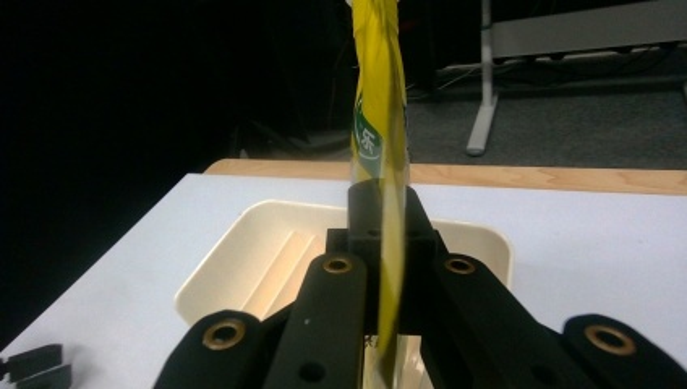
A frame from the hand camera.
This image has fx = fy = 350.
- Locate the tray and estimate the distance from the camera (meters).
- <268, 250>, 0.345 m
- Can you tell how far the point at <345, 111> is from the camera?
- 1.653 m
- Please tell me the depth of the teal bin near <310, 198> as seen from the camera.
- I can't find the teal bin in this picture.
